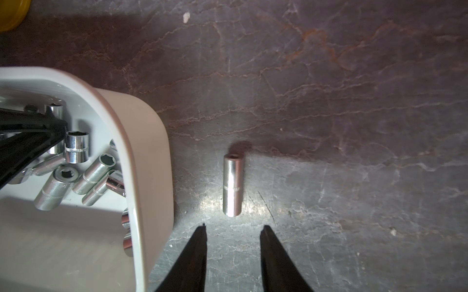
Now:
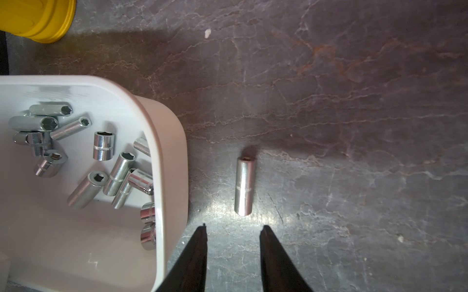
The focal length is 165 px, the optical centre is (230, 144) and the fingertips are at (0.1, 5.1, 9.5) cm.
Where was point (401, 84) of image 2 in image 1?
[396, 71]
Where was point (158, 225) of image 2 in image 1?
[134, 231]
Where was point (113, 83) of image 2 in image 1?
[69, 76]
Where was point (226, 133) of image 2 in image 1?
[211, 129]
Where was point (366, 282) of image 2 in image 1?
[359, 277]
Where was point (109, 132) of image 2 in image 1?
[82, 131]
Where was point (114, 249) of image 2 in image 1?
[94, 256]
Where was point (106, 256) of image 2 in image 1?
[85, 265]
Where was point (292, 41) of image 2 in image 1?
[280, 25]
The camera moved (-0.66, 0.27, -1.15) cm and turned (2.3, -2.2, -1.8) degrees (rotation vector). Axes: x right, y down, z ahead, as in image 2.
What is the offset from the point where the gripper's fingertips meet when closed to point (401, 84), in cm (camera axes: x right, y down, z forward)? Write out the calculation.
In image 1: (396, 71)
Lens distortion: small
Corrected for the turn = (396, 71) rotated by (-2.3, 2.2, 1.8) degrees = (409, 81)
Disparity in x = 409 - 401 = 8 px, too small to triangulate
Depth by eye ≈ 12.4 cm
Right of the camera ≈ 12.9 cm
Down from the camera ≈ -4.2 cm
Offset = (right, down, depth) - fingertips = (12.9, -4.2, 12.4) - (0.1, 5.1, 9.5) = (12.8, -9.3, 2.9) cm
Between the fingers? no
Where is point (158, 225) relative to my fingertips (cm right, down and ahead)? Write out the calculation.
In image 1: (134, 231)
Lens distortion: small
Corrected for the turn = (134, 231) rotated by (-2.3, 2.2, 1.8) degrees = (138, 235)
Disparity in x = 138 - 158 = -20 px
Pixels from centre = 138 - 230 = -92 px
Depth = (focal length × move right - pixels from centre × move ahead) / disparity = (165 × (-0.66) - (-92) × (-1.15)) / (-20) = (-108.9 - 105.8) / (-20) = -214.7 / (-20) = 10.7 cm
Right of the camera ≈ -4.7 cm
Down from the camera ≈ 5.0 cm
Offset = (right, down, depth) - fingertips = (-4.7, 5.0, 10.7) - (0.1, 5.1, 9.5) = (-4.8, -0.1, 1.2) cm
Between the fingers? maybe
